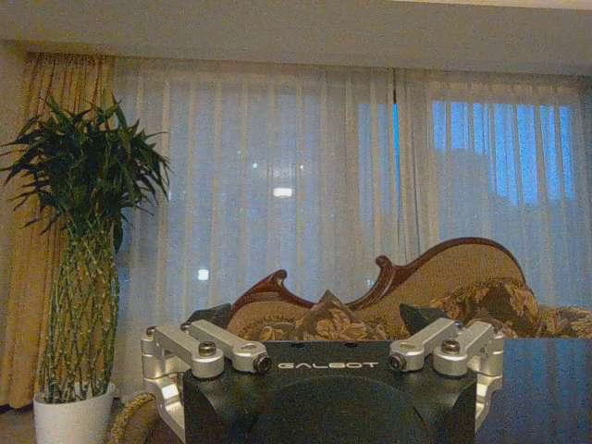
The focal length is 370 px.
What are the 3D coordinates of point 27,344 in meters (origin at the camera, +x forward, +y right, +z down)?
(2.243, -1.676, 0.734)

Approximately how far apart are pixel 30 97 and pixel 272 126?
163.1 cm

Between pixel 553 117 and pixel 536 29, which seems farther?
pixel 553 117

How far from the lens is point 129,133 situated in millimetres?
1795

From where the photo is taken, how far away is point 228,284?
258.6 centimetres

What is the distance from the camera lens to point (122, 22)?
81.36 inches

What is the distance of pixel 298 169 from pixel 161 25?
4.072ft

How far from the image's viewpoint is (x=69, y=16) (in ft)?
6.608

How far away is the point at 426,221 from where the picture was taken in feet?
8.968

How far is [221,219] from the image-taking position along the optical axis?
2.620 meters

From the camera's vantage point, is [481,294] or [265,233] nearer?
[481,294]

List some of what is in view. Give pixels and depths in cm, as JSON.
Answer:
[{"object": "white pot", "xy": [69, 416], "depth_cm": 159.3}]

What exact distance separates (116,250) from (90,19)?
1.317 m

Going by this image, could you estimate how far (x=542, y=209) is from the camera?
2791mm

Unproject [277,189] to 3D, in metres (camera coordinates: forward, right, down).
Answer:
(2.672, -0.148, -0.273)

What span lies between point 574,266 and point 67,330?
337.2 centimetres

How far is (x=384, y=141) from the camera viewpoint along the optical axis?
107.80 inches
